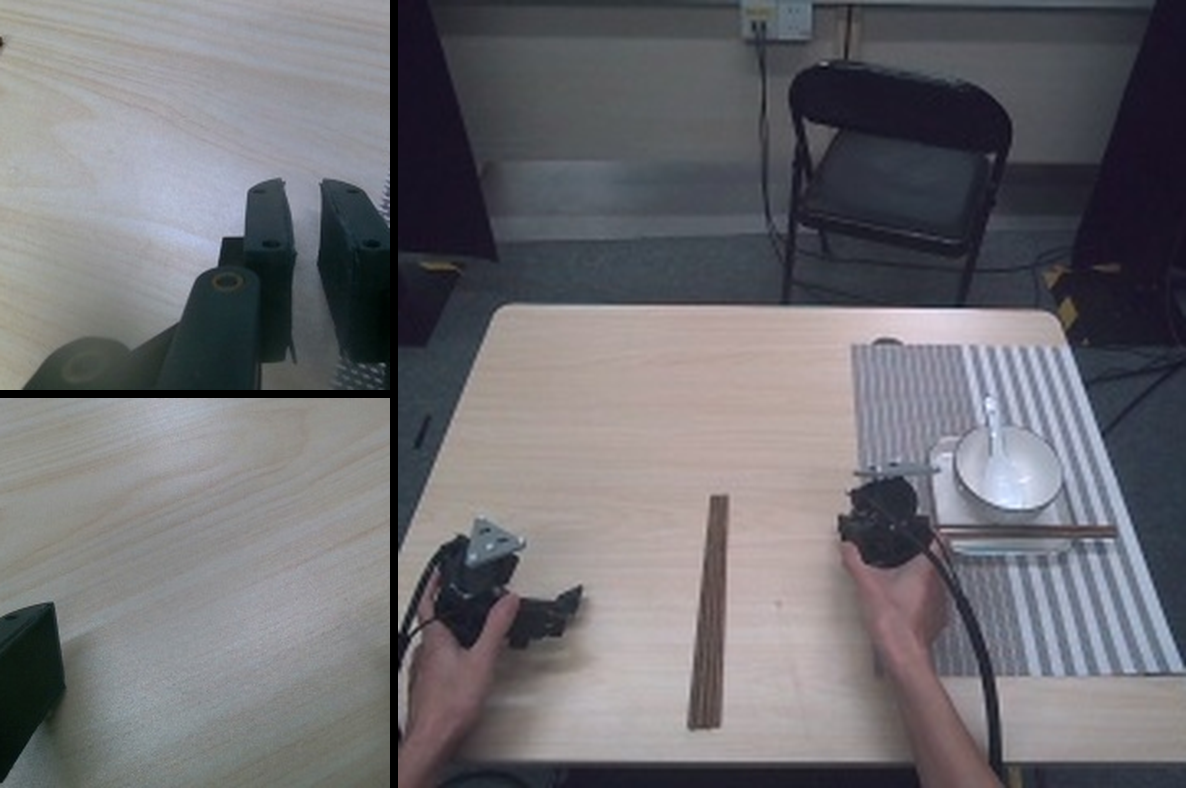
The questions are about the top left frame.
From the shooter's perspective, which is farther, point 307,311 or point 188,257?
point 188,257

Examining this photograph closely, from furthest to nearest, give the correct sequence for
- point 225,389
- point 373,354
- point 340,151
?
point 340,151 > point 373,354 > point 225,389

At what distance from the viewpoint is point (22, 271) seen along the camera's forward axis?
13.1cm

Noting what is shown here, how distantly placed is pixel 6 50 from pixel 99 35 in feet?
0.115

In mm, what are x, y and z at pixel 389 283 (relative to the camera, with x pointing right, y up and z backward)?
(34, -15, -69)

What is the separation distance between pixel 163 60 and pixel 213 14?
25 millimetres

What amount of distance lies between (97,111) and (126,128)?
0.043 ft

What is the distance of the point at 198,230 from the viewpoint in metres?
0.122

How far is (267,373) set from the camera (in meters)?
0.103

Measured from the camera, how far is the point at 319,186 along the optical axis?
0.101m

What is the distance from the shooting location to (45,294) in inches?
4.99

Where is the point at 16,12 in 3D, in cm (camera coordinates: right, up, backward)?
(-6.7, 7.0, -17.2)

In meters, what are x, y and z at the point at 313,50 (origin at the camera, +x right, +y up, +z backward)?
(0.040, 0.048, -0.134)

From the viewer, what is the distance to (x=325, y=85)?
0.422ft

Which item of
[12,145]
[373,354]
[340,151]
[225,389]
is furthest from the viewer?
[12,145]

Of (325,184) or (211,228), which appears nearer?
(325,184)

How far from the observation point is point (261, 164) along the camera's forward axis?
0.408ft

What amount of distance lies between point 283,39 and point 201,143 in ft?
0.153

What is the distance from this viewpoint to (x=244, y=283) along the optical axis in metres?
0.068

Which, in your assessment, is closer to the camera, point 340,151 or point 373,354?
point 373,354

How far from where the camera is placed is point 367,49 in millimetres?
129
